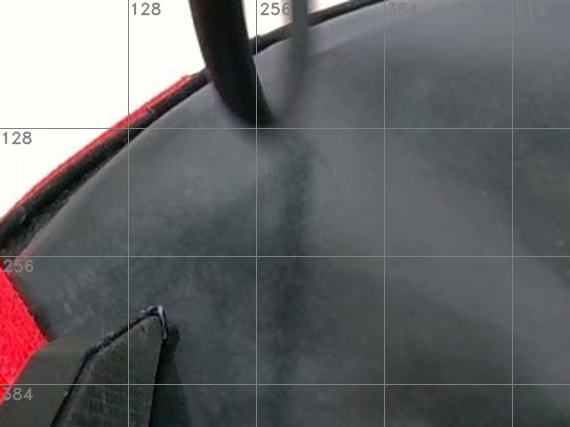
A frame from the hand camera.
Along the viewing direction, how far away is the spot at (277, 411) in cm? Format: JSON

{"answer_cm": 9.7}

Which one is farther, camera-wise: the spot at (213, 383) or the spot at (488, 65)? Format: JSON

{"answer": "spot at (488, 65)"}

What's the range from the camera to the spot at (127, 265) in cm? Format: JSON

{"answer_cm": 11.2}

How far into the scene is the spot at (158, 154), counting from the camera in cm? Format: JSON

{"answer_cm": 12.4}

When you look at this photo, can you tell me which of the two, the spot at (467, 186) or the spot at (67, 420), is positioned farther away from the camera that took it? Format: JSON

{"answer": "spot at (467, 186)"}

